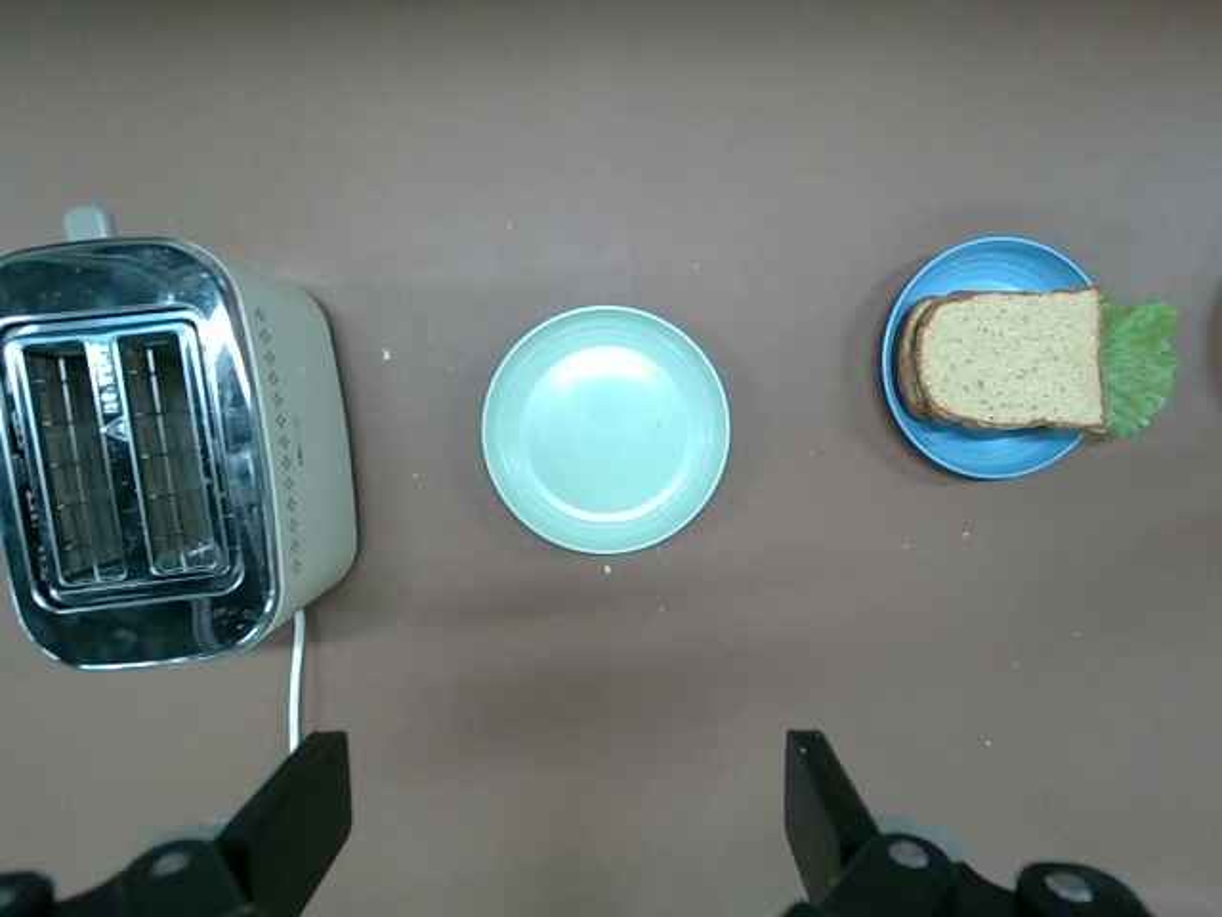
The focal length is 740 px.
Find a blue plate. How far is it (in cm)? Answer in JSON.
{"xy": [1003, 262], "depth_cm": 61.3}
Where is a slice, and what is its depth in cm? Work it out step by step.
Position in the image: (1003, 362)
Edge pixels: (913, 368), (1100, 359)
Apparent size = √((1100 − 913)² + (368 − 359)²) = 187 px
Actual size ≈ 14.0 cm
Distance = focal length × actual size ÷ apparent size = 740 × 14.0 ÷ 187 = 55.4 cm
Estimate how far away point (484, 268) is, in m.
0.599
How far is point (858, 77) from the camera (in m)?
0.602
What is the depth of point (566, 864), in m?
0.646
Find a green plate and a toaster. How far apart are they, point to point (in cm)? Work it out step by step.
Green plate: at (604, 409), depth ≈ 60.6 cm
Toaster: at (180, 507), depth ≈ 44.8 cm
Gap across the image ≈ 26.5 cm
Depth gap = 60.6 − 44.8 = 15.8 cm
Straight-line distance = √(gap across the image² + depth gap²) = √(26.5² + 15.8²) = 30.9 cm
